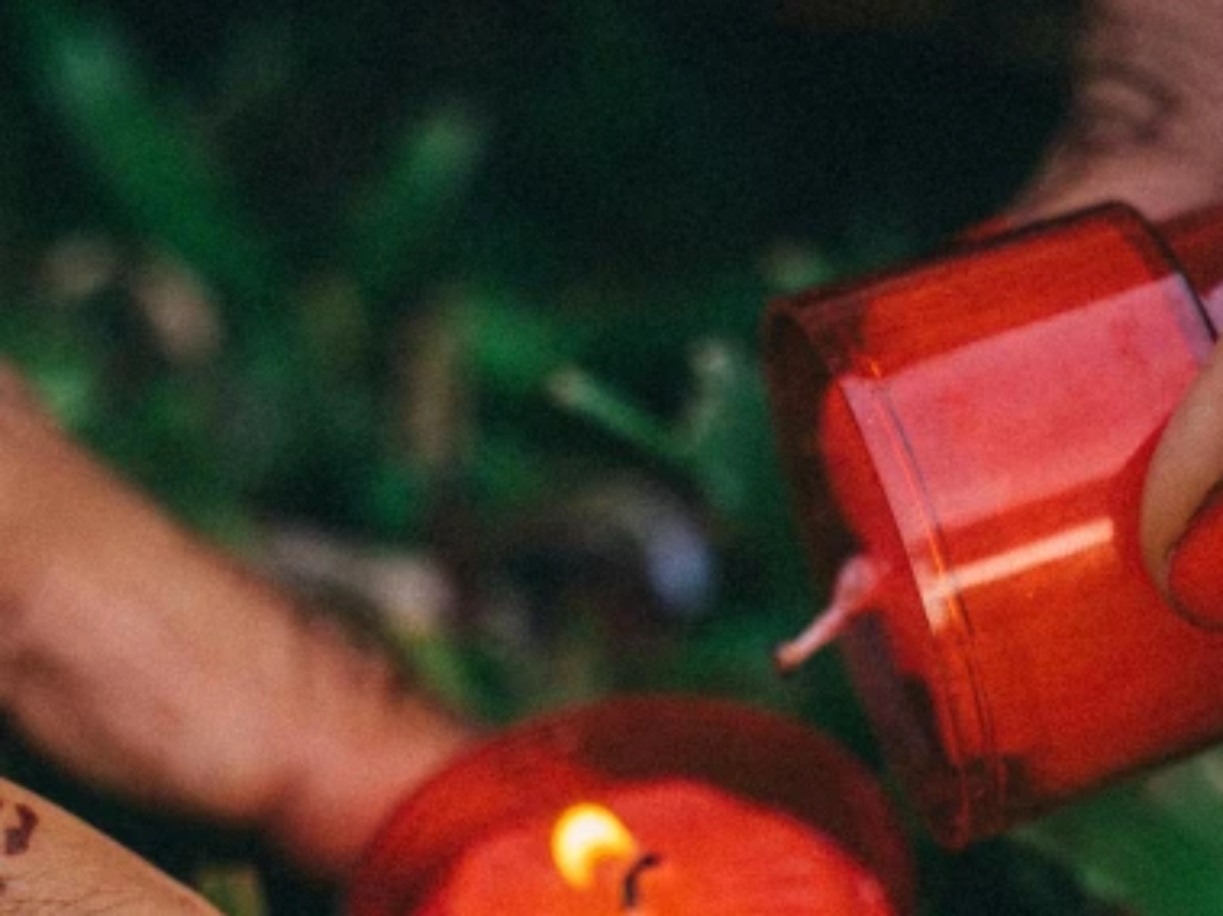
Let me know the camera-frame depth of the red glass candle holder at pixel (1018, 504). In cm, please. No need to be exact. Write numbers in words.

Twenty-eight centimetres

